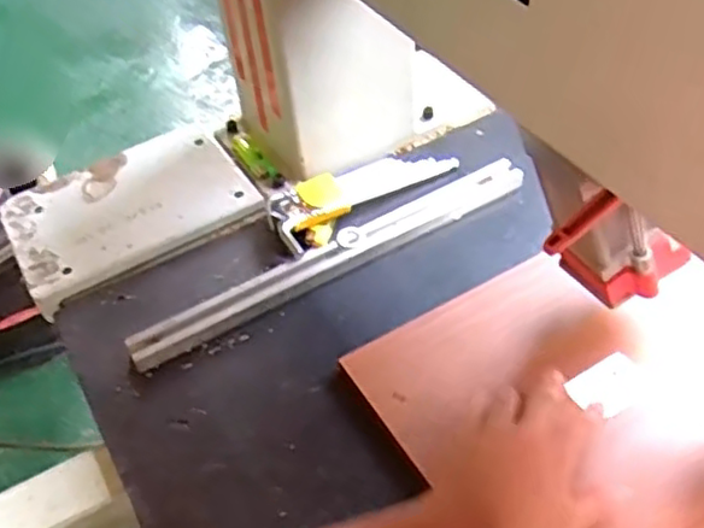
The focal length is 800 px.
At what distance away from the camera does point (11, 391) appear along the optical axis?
1.786 metres

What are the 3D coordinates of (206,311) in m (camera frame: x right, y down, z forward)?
(-0.138, 0.045, 0.756)

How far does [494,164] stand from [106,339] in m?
0.442

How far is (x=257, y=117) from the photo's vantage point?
889 millimetres

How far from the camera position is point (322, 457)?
26.30 inches

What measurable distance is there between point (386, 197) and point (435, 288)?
0.114 m

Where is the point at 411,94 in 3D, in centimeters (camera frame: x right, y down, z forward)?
(6.5, -18.5, 87.7)

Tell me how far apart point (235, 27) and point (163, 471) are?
1.470ft

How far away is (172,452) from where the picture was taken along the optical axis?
679 millimetres

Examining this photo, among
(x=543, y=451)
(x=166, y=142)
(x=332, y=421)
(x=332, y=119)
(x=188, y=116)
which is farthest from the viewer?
(x=188, y=116)

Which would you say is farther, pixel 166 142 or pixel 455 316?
pixel 166 142

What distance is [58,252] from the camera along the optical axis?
0.826 m

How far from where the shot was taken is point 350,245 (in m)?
0.794

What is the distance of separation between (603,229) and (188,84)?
7.354 ft

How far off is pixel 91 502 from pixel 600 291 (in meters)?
0.463

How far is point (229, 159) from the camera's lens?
0.902 metres

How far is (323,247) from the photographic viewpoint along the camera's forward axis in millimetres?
797

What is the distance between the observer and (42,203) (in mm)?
884

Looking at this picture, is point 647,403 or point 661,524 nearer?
point 661,524

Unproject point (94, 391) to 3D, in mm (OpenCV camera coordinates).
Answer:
(-239, 118, 735)

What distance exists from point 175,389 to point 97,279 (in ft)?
0.555

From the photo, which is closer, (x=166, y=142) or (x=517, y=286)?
(x=517, y=286)

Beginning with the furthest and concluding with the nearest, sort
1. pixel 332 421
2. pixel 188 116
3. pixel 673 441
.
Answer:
pixel 188 116 > pixel 332 421 > pixel 673 441
